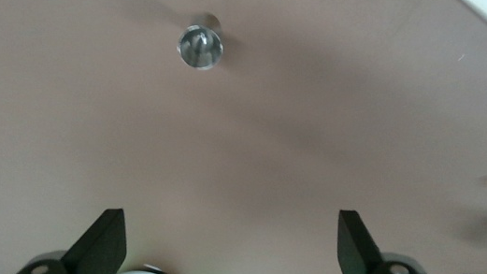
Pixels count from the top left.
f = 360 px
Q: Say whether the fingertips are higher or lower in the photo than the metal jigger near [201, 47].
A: lower
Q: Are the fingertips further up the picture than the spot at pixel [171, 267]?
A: yes
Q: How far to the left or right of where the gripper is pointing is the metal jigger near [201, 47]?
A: left by 4.8 cm
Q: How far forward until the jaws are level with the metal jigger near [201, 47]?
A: 24.3 cm
